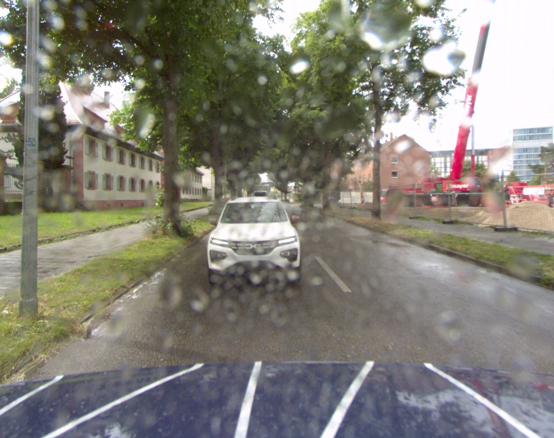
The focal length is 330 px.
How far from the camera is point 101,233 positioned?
499 inches

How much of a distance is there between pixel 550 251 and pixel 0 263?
1351cm

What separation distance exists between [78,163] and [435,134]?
26.4 m

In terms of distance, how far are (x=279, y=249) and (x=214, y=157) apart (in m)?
16.9

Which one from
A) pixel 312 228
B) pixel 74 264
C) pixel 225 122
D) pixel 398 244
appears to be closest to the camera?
pixel 74 264

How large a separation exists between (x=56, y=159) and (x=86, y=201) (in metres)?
5.38

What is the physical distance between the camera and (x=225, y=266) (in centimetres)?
532

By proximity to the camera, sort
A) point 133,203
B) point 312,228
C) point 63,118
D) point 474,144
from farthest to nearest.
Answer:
point 474,144
point 133,203
point 63,118
point 312,228

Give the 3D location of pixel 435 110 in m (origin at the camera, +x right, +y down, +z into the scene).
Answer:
(8.09, -5.57, 17.09)

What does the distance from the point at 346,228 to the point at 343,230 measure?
2.46ft

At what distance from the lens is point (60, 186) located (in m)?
24.6

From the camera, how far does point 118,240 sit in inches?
436

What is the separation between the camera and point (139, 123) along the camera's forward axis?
63.6 ft

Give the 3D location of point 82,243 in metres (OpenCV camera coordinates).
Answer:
(-6.35, 0.76, 10.51)

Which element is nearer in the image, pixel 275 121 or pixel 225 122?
pixel 225 122

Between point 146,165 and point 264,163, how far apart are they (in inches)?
1181

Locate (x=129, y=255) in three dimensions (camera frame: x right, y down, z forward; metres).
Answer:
(-3.74, 0.91, 8.23)

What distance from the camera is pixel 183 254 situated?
914cm

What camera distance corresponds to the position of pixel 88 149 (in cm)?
2772

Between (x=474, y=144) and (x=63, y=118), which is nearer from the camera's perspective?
(x=63, y=118)

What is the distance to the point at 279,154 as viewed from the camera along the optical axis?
6993 cm

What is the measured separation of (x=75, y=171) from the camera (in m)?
26.6

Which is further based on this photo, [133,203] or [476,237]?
[133,203]
